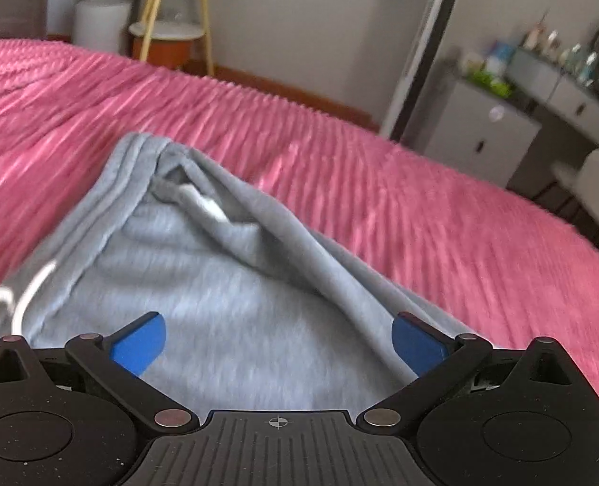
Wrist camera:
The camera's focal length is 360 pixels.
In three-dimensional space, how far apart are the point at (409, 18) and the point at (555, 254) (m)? 1.497 m
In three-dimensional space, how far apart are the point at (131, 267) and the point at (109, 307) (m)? 0.036 m
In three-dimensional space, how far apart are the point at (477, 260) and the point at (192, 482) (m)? 0.375 m
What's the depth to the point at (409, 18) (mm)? 1436 mm
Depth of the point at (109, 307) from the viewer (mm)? 208 mm
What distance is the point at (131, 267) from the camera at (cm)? 23.4 cm
